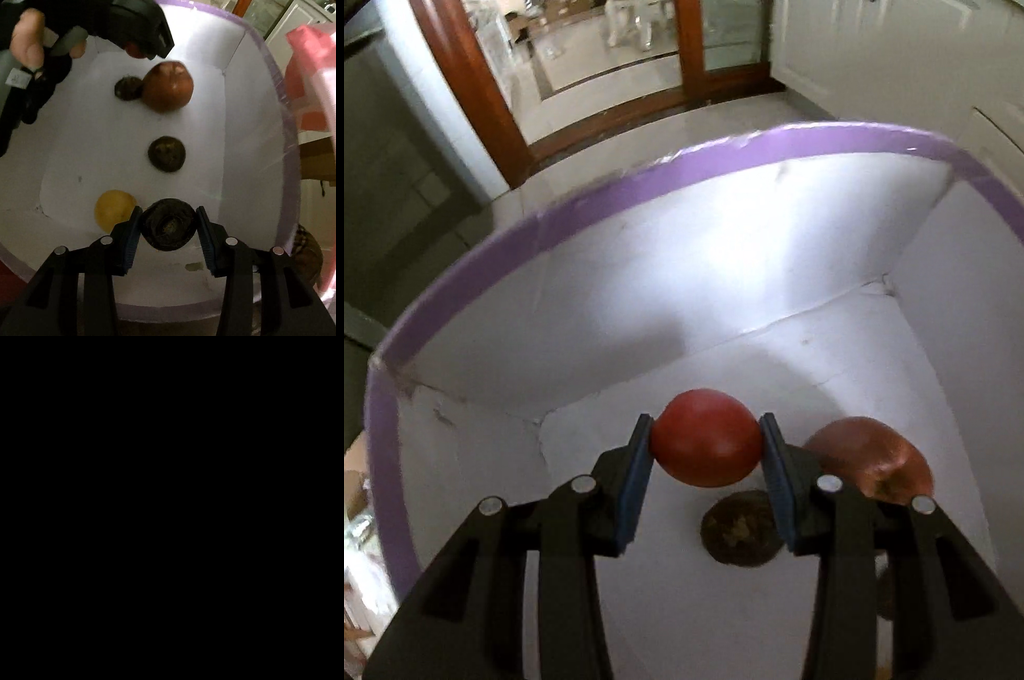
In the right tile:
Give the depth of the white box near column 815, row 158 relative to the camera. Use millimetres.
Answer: 94 mm
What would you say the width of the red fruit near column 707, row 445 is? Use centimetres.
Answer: 3.6 cm
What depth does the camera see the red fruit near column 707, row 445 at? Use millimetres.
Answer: 98 mm
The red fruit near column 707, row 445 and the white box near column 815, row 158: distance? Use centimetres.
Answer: 10.3 cm
